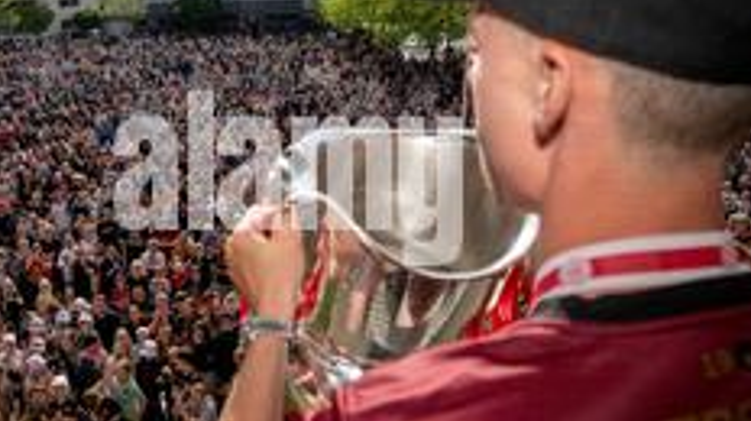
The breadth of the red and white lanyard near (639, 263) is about 31 mm.
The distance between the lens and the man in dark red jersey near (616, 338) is 587 mm.
